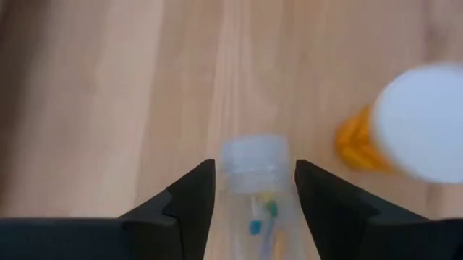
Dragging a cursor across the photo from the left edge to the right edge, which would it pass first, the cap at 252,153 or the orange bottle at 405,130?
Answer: The cap.
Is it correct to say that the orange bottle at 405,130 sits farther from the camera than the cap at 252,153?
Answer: No.
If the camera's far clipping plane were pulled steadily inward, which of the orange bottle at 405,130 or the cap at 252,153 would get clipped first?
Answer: The cap.
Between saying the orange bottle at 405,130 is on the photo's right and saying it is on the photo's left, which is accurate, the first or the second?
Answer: The first.
